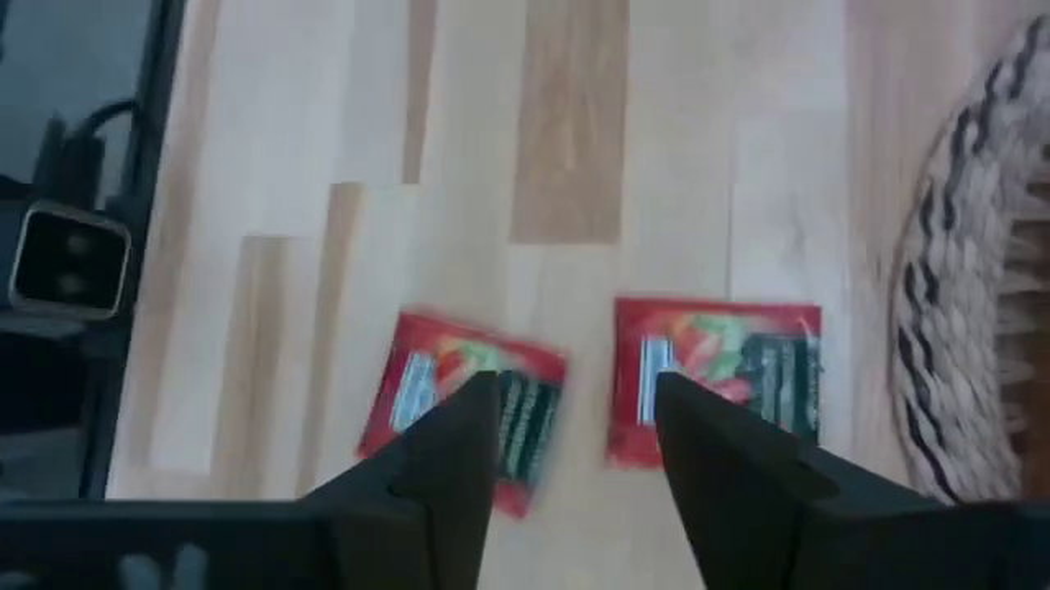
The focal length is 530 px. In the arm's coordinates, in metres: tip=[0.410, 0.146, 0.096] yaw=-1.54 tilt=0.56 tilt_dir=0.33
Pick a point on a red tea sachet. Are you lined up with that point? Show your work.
Red tea sachet: at (742, 346)
Going straight down, the gripper lands at: (602, 390)
Gap right in the picture ≈ 0.054 m
Gap up in the picture ≈ 0.016 m
Picture right, in the arm's axes = (cos(yaw), sin(yaw)) = (cos(-1.54), sin(-1.54)) = (0.031, -1.000)
Picture up, in the arm's axes = (-sin(yaw), cos(yaw)) = (1.000, 0.031)
Move = gap right * picture right + gap up * picture up = 0.054 * (0.031, -1.000) + 0.016 * (1.000, 0.031) = (0.018, -0.054) m
Goal = tip + move = (0.410, 0.146) + (0.018, -0.054) = (0.428, 0.092) m
Length of the move = sqrt(0.018^2 + (-0.054)^2) = 0.057 m
Lined up (within 0.02 m)? 0.057 >= 0.02, so no
